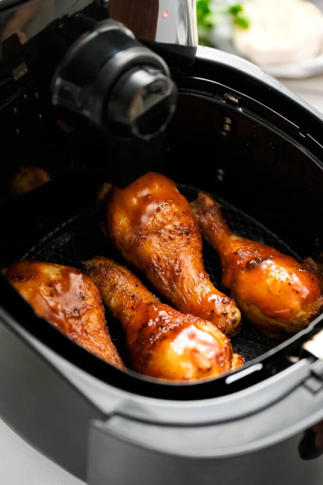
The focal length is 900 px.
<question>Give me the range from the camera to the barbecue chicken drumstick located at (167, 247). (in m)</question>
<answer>0.626 m.</answer>
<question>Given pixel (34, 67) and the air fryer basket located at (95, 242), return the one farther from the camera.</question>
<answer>The air fryer basket located at (95, 242).</answer>
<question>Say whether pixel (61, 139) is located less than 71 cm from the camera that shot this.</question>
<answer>Yes.</answer>
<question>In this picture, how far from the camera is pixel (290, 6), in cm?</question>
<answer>88.8 cm.</answer>
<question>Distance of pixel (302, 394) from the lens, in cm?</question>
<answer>49.9 cm.</answer>
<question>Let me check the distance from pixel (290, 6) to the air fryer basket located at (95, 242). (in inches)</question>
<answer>14.3 in.</answer>
